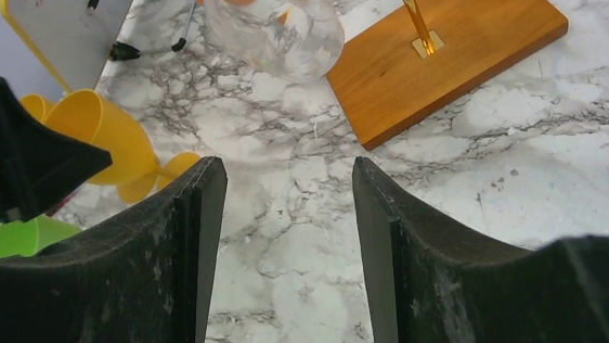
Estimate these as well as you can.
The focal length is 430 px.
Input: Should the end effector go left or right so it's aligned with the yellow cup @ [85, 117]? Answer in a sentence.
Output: To grasp the yellow cup @ [85, 117], the jaws have to slide left.
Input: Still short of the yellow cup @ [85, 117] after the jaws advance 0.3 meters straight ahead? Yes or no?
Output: No
